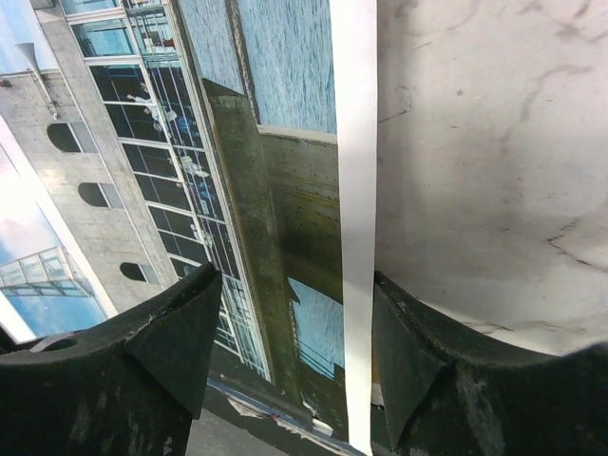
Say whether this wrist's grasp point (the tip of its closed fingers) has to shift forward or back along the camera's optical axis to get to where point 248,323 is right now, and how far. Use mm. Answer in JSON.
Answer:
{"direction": "forward", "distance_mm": 66}

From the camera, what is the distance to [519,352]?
6.8cm

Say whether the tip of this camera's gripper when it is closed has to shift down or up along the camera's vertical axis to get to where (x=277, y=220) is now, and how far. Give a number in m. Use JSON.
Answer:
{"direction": "up", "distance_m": 0.023}

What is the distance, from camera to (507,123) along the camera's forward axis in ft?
0.310

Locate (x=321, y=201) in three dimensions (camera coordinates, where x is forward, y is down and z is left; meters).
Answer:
(0.134, -0.010, -0.005)

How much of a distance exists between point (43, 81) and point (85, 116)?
2.4cm

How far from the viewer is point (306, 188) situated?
134 mm

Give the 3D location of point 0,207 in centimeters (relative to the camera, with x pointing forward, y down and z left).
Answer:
(25.2, -1.6, 21.0)

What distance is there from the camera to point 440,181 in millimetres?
113

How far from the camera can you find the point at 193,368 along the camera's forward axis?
0.395 ft

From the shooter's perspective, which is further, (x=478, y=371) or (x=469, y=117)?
(x=469, y=117)

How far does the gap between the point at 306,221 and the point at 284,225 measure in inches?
0.46

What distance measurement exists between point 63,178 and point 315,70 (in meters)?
0.175

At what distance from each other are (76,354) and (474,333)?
0.267 ft

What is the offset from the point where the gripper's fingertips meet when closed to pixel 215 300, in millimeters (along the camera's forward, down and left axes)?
(0, 9, 31)

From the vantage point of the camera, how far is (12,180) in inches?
8.99

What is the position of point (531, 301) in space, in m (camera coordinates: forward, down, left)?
(0.119, 0.023, -0.072)

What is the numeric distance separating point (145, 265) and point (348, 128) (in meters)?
0.170

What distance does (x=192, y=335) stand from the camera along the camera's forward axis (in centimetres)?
12.0

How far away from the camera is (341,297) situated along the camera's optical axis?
15.8 cm

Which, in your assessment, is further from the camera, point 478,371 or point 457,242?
point 457,242

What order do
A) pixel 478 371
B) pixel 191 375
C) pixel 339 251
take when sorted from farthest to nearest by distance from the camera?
pixel 339 251 → pixel 191 375 → pixel 478 371

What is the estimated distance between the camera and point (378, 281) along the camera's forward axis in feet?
0.417

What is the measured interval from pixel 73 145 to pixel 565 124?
20.9 centimetres

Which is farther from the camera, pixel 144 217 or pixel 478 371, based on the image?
pixel 144 217

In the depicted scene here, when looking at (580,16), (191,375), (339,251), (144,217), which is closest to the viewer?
(580,16)

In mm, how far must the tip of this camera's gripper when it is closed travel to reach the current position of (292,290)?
26
